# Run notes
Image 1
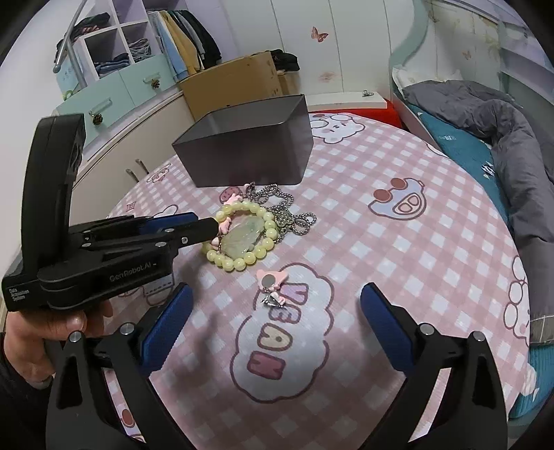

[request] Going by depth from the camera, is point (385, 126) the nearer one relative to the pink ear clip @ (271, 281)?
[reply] no
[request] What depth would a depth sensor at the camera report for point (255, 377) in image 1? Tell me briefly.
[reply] The depth of point (255, 377) in image 1 is 10.6 cm.
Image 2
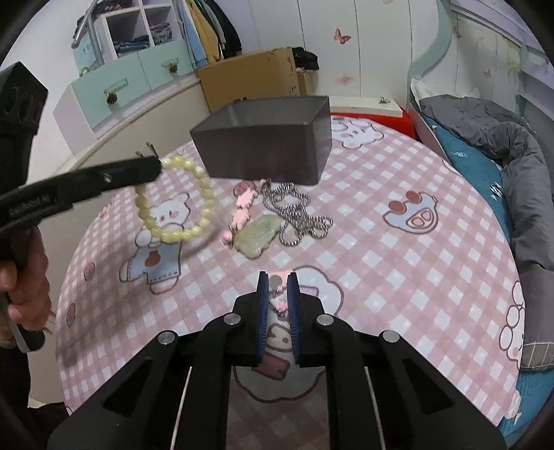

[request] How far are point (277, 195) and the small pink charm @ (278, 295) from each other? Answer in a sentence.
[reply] Going straight from point (277, 195) to the small pink charm @ (278, 295) covers 10.5 cm.
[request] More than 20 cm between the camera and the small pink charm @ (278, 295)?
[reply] no
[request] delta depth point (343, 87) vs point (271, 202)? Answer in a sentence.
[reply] Relative to the camera, point (343, 87) is deeper than point (271, 202) by 111.3 cm.
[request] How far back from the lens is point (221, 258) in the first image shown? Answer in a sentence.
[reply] The distance from the camera to point (221, 258) in the first image shown comes out to 16.5 cm.
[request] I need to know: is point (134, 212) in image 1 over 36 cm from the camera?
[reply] no
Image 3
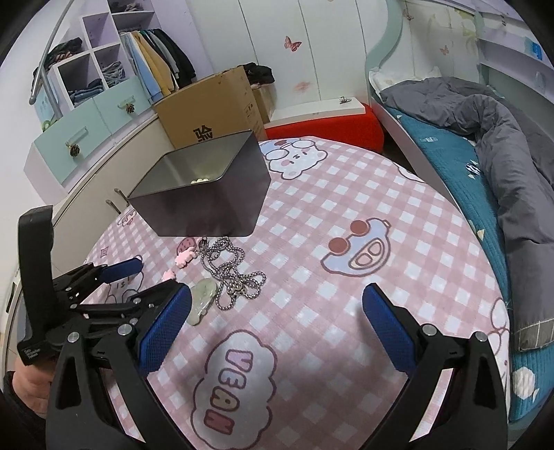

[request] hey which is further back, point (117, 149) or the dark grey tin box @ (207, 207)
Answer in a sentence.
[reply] For point (117, 149) versus the dark grey tin box @ (207, 207), the deeper object is point (117, 149).
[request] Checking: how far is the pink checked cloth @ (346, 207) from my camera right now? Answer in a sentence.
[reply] The image puts the pink checked cloth @ (346, 207) at a depth of 19.4 cm.
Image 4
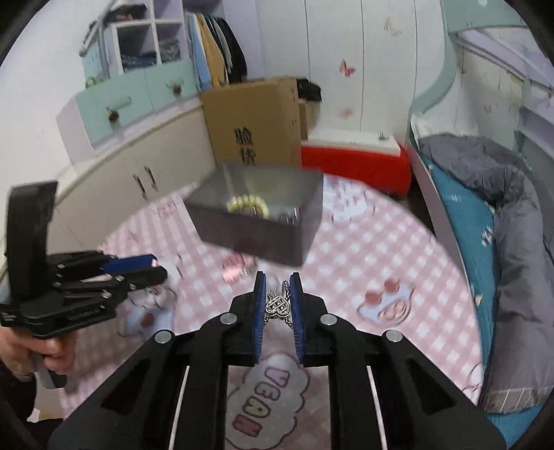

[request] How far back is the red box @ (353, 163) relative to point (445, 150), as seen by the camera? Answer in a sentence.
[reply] How much farther the red box @ (353, 163) is than point (445, 150) from the camera: 39.9 cm.
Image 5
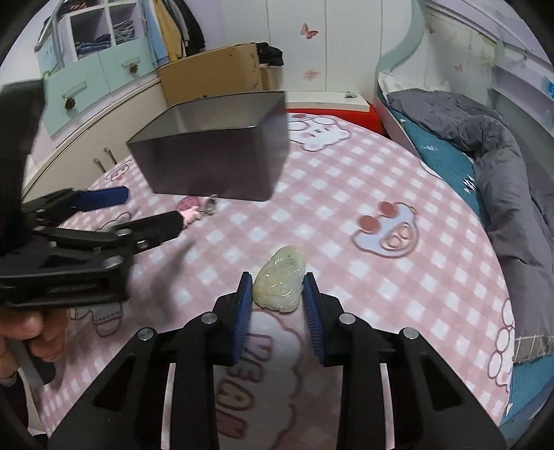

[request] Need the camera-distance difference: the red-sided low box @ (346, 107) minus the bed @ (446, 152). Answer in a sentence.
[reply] The range offset of the red-sided low box @ (346, 107) beyond the bed @ (446, 152) is 46.7 cm.
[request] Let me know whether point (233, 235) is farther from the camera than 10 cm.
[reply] yes
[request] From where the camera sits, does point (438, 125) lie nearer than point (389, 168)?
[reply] no
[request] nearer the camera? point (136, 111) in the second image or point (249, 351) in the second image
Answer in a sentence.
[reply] Between point (136, 111) in the second image and point (249, 351) in the second image, the one more in the foreground is point (249, 351) in the second image.
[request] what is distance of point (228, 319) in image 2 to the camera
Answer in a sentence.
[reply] The camera is separated from point (228, 319) in image 2 by 7.8 cm.
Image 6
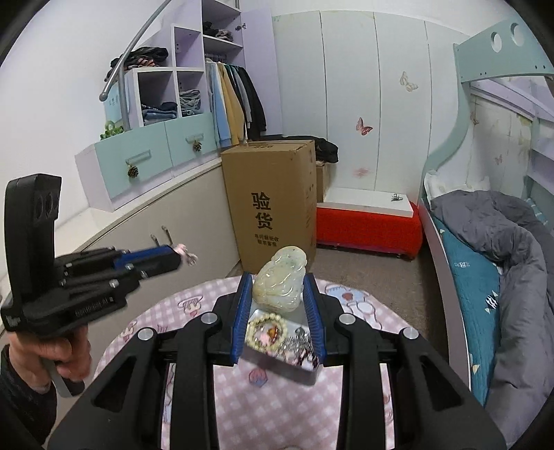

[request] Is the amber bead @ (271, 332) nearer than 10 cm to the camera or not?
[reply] no
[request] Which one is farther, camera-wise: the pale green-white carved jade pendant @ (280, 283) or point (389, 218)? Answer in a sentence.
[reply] Comparing how far the pale green-white carved jade pendant @ (280, 283) and point (389, 218) are from the camera, the farther is point (389, 218).
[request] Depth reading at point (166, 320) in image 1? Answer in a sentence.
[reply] Point (166, 320) in image 1 appears at a camera distance of 7.6 cm.
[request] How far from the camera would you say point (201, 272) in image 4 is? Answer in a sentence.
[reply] Measured from the camera, point (201, 272) in image 4 is 23.7 cm away.
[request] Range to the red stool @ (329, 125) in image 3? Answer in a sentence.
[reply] The distance between the lens and the red stool @ (329, 125) in image 3 is 121.7 cm.
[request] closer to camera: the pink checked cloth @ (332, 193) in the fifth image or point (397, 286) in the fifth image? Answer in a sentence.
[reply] Between the pink checked cloth @ (332, 193) in the fifth image and point (397, 286) in the fifth image, the one more in the foreground is point (397, 286) in the fifth image.
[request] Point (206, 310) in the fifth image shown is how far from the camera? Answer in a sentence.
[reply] Seen from the camera, point (206, 310) in the fifth image shown lies at a depth of 12.3 cm.
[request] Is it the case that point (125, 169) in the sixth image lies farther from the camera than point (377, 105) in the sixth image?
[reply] no
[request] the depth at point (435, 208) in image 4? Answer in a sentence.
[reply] The z-distance from the camera to point (435, 208) in image 4 is 82.1 cm.
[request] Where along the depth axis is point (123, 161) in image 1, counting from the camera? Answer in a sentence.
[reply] In camera coordinates, point (123, 161) in image 1 has a depth of 66.9 cm.
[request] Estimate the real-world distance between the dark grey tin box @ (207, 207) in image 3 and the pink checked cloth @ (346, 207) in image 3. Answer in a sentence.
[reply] The dark grey tin box @ (207, 207) in image 3 and the pink checked cloth @ (346, 207) in image 3 are 12.8 cm apart.
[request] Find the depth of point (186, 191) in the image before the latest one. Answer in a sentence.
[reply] Point (186, 191) in the image before the latest one lies at roughly 19.4 cm from the camera.
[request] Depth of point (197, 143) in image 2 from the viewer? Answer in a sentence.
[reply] The camera sees point (197, 143) in image 2 at a depth of 22.3 cm.
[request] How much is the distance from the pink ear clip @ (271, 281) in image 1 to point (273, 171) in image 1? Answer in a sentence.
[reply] The segment joining the pink ear clip @ (271, 281) in image 1 and point (273, 171) in image 1 has a length of 11.2 cm.
